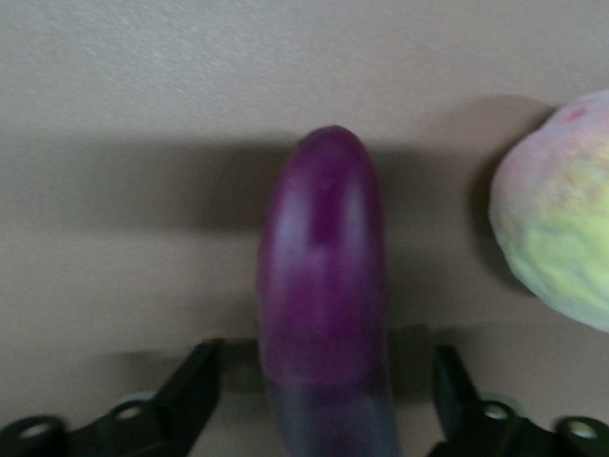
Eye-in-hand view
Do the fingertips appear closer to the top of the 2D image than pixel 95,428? yes
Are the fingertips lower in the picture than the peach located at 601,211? yes
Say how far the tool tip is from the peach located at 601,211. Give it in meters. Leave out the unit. 0.110
